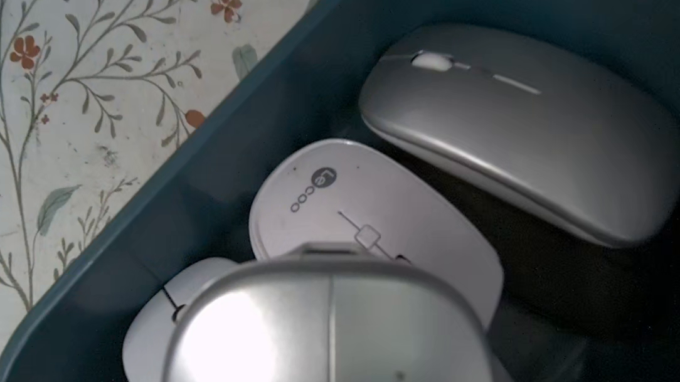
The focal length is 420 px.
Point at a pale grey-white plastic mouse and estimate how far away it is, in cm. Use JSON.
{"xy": [499, 106], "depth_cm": 13.7}
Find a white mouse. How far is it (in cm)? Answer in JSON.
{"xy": [144, 350], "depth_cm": 15.4}
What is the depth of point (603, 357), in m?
0.16
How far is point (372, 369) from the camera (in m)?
0.07
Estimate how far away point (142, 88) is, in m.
0.20
